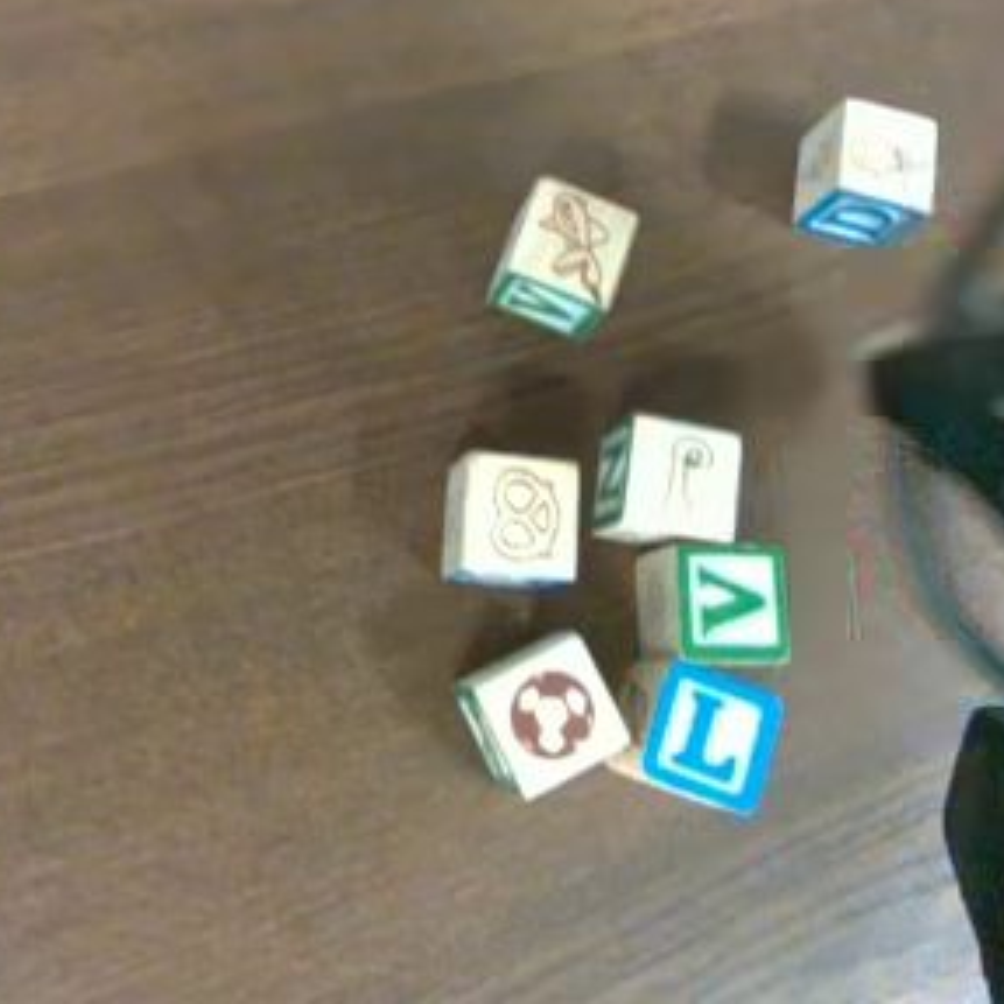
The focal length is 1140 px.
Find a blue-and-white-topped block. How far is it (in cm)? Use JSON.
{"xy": [869, 148], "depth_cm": 33.4}
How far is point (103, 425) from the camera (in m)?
0.313
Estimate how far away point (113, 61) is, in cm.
34.2
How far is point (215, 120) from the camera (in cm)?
34.2
